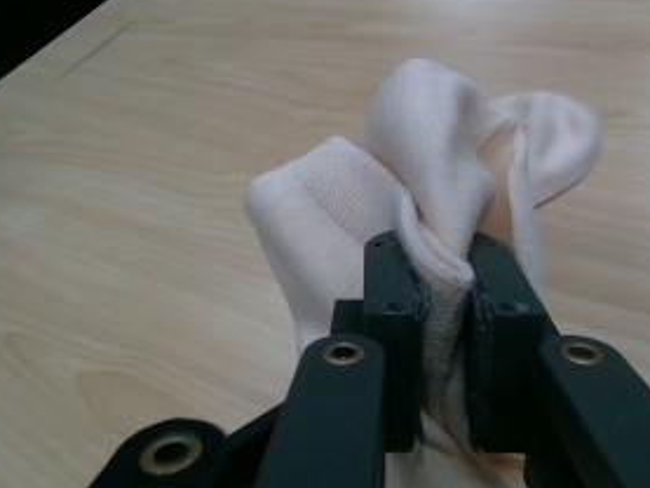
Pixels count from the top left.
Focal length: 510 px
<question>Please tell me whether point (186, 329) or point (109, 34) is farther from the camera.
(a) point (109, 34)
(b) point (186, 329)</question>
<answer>(a) point (109, 34)</answer>
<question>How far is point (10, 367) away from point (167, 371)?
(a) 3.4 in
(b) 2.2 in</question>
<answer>(a) 3.4 in</answer>
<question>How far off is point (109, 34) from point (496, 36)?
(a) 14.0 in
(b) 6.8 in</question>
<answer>(a) 14.0 in</answer>
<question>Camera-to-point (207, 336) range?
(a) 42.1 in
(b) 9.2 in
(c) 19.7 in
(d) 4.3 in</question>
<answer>(b) 9.2 in</answer>
